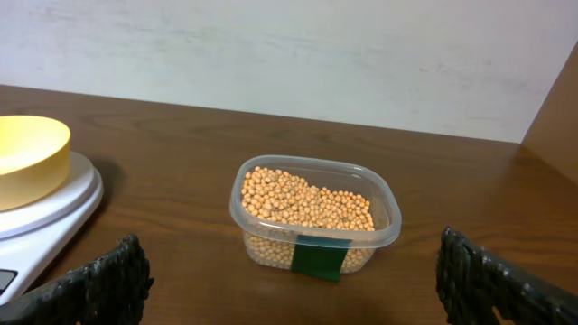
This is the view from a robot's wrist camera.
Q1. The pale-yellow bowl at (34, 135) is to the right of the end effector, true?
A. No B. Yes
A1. A.

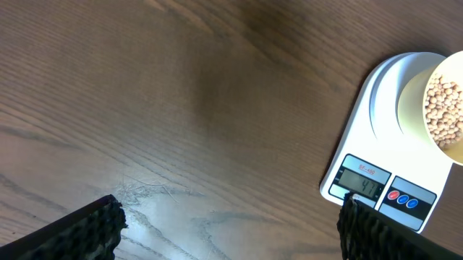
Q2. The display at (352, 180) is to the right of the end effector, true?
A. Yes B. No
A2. A.

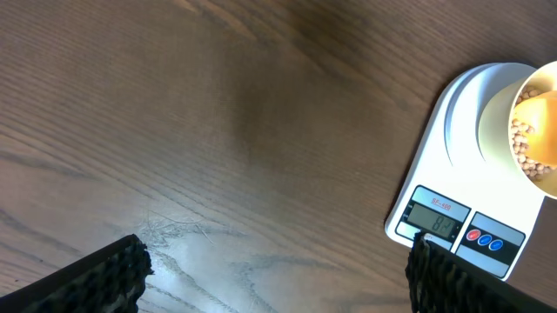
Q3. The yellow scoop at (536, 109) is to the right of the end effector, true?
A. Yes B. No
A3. A.

